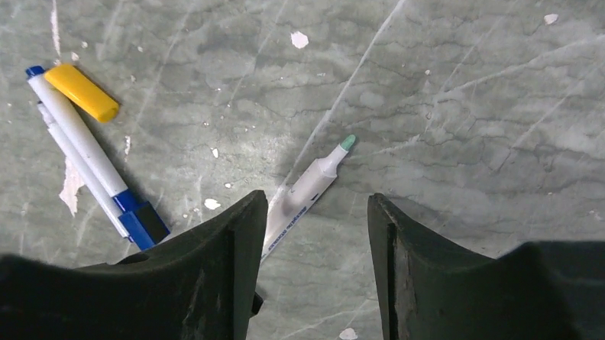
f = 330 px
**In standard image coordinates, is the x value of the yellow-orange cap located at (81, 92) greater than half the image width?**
no

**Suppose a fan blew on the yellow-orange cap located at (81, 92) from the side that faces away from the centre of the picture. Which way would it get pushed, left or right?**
right

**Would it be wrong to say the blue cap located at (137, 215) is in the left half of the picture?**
no

